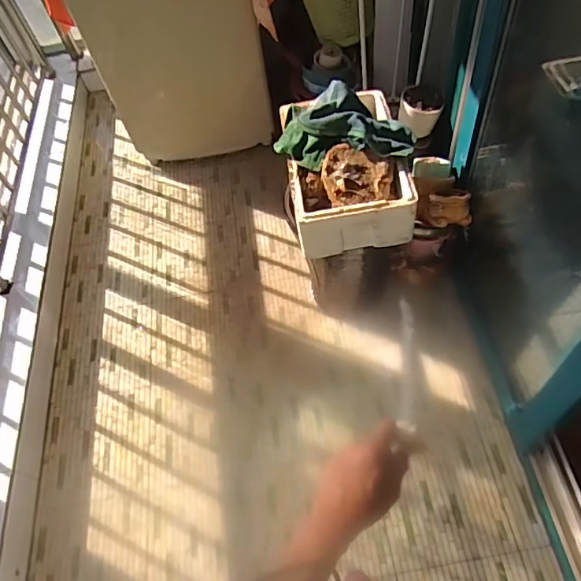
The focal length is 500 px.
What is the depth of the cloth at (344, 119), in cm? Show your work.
Opposite edges: (274, 142), (415, 142)
Real span ≈ 32.1 cm
Span in pixels = 415 - 274 = 141 px
Distance from the camera = focal length * real span / span in pixels = 500 * 32.1 / 141 = 113.8 cm
